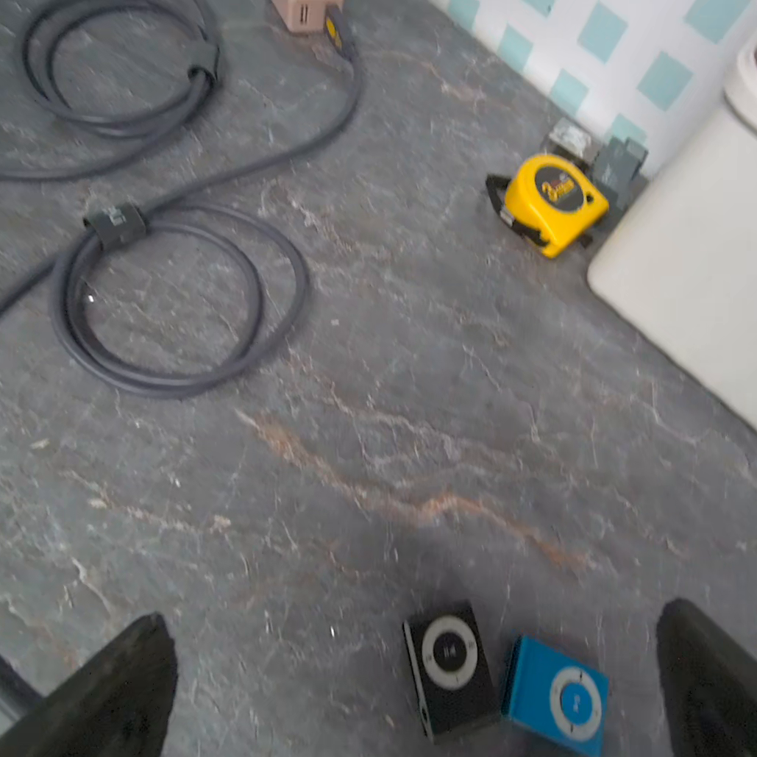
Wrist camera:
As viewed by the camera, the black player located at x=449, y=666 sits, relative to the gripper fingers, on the right.
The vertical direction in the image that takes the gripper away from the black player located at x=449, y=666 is up.
